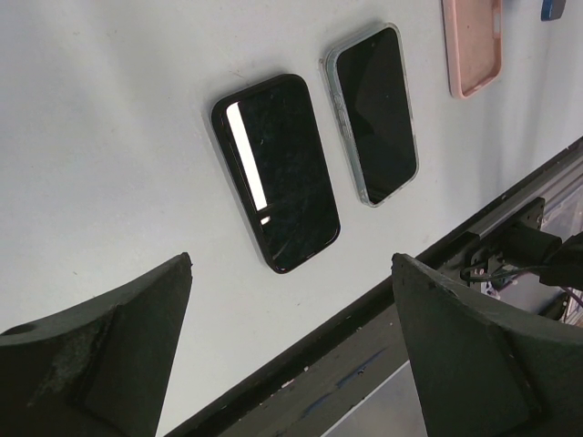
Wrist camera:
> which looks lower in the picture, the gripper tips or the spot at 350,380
the spot at 350,380
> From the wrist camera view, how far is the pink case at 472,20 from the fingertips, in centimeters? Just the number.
34.7
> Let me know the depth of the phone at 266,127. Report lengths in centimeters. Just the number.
25.4
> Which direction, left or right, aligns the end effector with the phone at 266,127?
left
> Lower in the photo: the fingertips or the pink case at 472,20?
the fingertips
